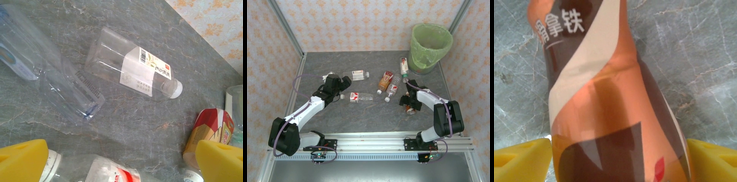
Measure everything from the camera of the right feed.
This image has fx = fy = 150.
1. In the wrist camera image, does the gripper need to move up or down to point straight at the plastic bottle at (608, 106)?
up
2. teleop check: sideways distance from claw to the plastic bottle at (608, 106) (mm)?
left by 4
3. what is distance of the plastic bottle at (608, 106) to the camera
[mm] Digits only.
54
